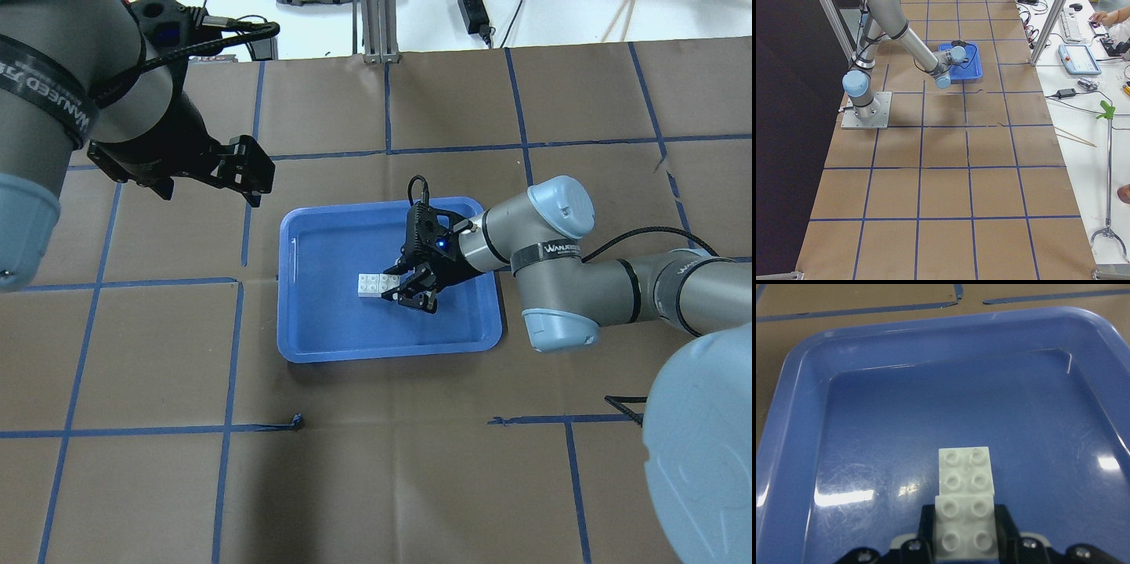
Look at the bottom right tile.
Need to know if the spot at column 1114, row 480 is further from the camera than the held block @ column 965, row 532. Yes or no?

yes

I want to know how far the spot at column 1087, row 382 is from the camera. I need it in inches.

8.9 in

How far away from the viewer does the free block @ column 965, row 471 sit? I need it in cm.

16.4 cm

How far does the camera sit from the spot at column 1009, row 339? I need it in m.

0.242 m

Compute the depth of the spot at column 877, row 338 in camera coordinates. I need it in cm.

22.8 cm

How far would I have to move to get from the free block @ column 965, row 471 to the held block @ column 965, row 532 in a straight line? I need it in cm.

3.7 cm

